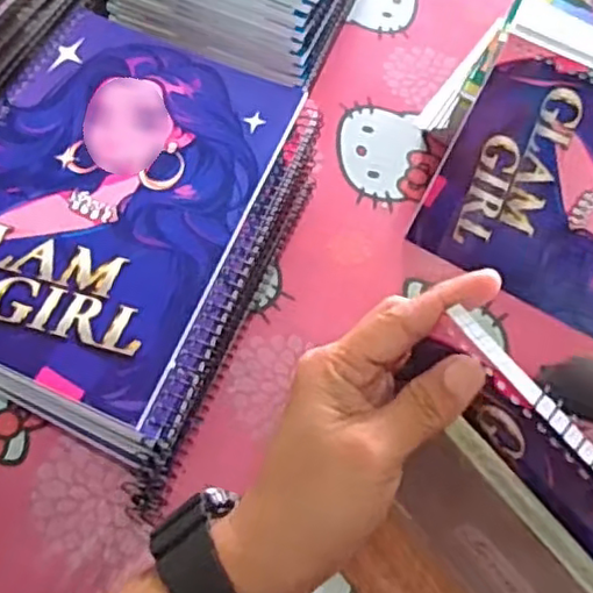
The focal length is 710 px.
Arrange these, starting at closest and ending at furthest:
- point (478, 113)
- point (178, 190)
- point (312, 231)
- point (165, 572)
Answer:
point (165, 572) → point (178, 190) → point (478, 113) → point (312, 231)

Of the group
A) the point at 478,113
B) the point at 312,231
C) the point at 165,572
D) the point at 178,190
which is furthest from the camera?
the point at 312,231

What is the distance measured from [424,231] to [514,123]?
0.088 meters

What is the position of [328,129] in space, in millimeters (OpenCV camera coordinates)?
(22, -121, 501)

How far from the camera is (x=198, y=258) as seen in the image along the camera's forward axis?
34.1 cm

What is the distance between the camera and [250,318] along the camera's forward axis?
438mm

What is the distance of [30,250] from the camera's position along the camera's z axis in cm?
33.3

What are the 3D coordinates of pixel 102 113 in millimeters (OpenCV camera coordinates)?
(-105, -100, 369)

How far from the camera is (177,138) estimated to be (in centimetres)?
36.9

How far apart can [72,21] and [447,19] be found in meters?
0.317

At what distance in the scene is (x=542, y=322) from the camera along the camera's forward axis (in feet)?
1.508

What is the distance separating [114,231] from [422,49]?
12.64 inches

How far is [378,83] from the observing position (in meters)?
0.526

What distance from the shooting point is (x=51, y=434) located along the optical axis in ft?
1.320

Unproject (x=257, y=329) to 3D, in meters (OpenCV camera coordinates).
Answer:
(-0.024, 0.016, 0.437)

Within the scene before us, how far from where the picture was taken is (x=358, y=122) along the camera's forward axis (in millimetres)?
508

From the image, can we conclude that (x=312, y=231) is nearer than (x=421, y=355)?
No

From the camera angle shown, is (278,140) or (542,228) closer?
(278,140)

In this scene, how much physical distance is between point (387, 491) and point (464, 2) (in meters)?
0.441

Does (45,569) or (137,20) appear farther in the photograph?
(137,20)

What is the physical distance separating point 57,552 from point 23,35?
295 millimetres

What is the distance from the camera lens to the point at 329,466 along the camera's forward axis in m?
0.280

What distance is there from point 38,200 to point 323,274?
0.616 ft
